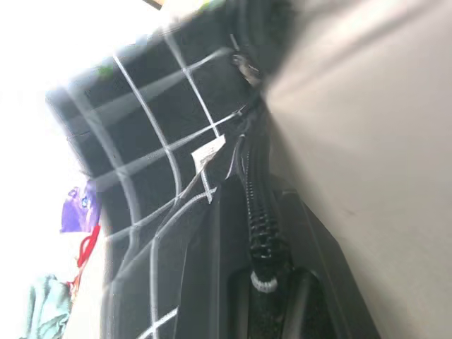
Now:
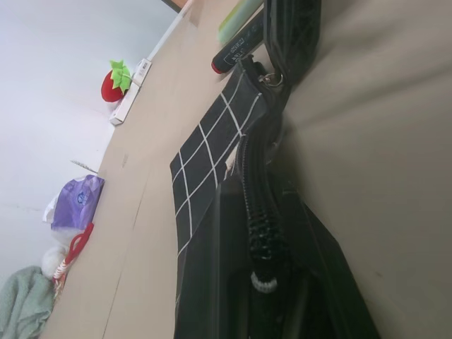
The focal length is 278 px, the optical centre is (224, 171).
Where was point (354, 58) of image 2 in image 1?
[319, 25]
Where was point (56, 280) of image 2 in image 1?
[71, 283]
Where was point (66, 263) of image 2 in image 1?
[78, 266]
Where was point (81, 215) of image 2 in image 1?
[87, 218]
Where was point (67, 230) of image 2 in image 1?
[75, 235]
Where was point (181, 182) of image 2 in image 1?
moved
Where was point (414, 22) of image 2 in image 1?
out of view
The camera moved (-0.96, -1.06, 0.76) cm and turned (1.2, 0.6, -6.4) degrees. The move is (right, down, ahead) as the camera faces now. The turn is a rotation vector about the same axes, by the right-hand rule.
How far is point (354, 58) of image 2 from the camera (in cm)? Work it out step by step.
Same point in image 1: (319, 25)
Lens distortion: small
With the camera's turn undone = (319, 25) rotated by (-1.2, -0.6, 6.4) degrees = (330, 44)
Parallax in x = 330 − 354 = -24 px
Pixels from centre = 330 − 224 = 106 px
Depth = (focal length × move right − pixels from centre × move ahead) ÷ parallax = (278 × (-0.96) − 106 × 0.76) ÷ (-24) = (-266.88 − 80.56) ÷ (-24) = -347.44 ÷ (-24) = 14.5 cm
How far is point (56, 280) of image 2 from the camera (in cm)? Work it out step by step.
Same point in image 1: (71, 283)
Lens distortion: small
With the camera's turn undone = (71, 283) rotated by (-1.2, -0.6, 6.4) degrees = (54, 272)
Parallax in y = 272 − 280 = -8 px, too small to triangulate
Estimated depth ≈ 49.6 cm
